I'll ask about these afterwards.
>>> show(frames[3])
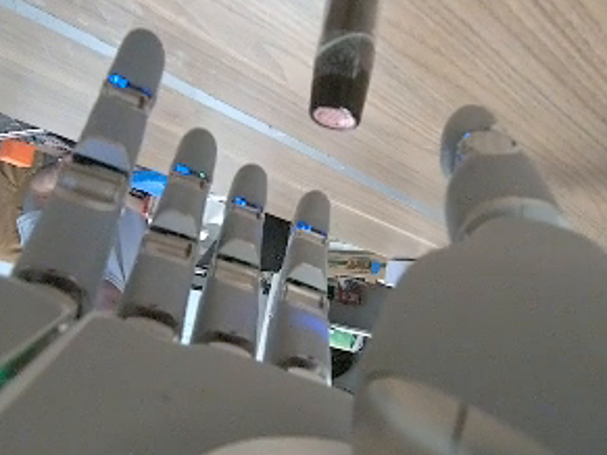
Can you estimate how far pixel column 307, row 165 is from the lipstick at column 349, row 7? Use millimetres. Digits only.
298
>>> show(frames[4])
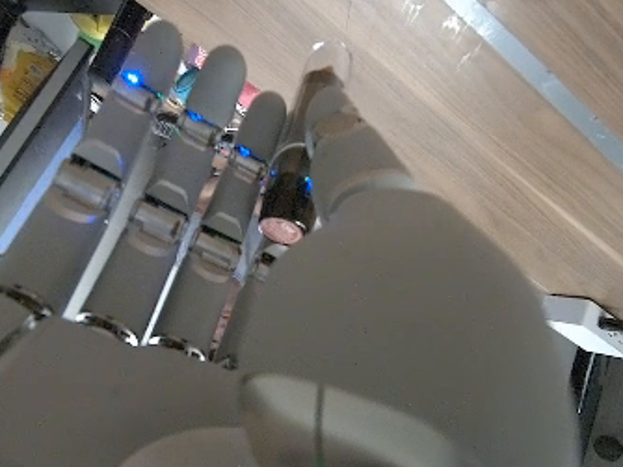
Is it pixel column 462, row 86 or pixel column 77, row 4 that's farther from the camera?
pixel column 77, row 4
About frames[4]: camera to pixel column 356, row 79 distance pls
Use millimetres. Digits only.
451
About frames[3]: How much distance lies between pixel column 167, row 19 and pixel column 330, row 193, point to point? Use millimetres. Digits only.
288
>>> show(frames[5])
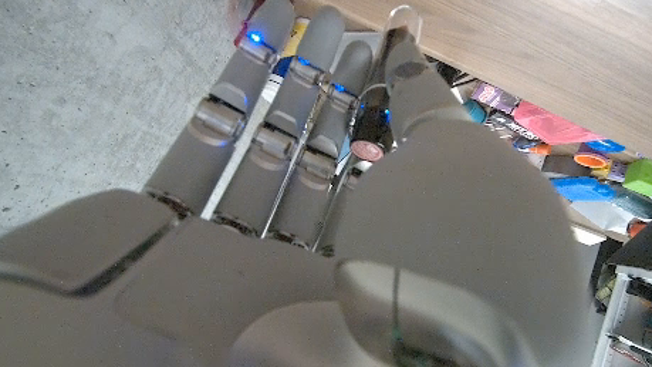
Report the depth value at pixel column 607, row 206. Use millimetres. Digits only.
842
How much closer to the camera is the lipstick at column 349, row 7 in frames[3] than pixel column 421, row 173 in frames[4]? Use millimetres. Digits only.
423
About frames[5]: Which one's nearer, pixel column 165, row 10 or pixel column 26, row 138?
pixel column 26, row 138
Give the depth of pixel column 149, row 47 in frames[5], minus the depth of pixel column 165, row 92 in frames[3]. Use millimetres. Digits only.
244
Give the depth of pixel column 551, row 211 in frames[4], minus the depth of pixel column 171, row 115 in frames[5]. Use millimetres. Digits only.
-201
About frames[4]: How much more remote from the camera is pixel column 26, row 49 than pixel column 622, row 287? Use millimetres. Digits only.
258
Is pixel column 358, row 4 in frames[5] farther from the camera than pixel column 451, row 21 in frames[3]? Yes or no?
Yes
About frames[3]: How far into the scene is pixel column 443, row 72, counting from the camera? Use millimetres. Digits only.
254
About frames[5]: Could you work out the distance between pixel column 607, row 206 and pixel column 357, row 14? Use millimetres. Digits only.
871
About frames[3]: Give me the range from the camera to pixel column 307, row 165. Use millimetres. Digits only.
450
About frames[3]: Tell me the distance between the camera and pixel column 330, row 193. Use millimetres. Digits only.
522
